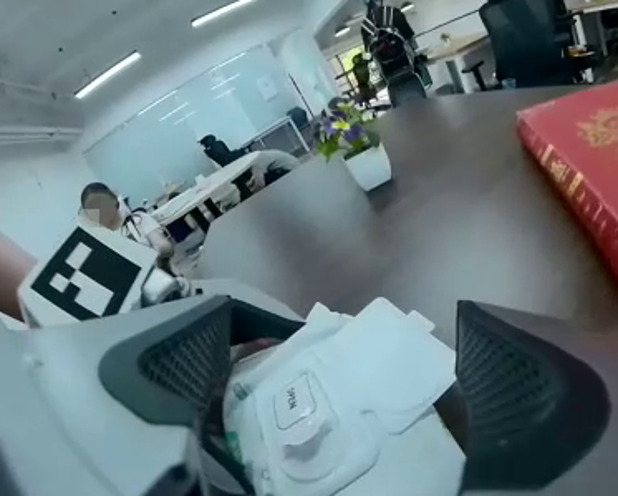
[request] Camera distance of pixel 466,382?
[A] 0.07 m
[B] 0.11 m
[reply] A
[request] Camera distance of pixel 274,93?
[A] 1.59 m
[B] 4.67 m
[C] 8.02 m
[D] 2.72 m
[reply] B
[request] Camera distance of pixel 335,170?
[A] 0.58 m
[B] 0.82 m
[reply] A
